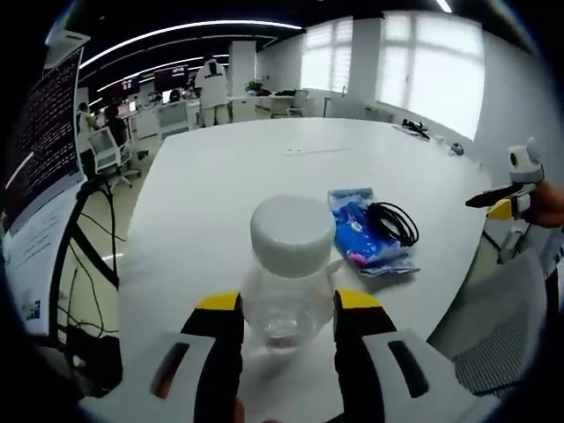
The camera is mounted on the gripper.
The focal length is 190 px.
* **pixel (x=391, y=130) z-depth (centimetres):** 118
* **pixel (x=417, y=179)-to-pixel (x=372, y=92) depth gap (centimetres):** 192
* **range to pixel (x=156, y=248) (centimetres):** 26
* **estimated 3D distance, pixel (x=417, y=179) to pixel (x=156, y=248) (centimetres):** 73
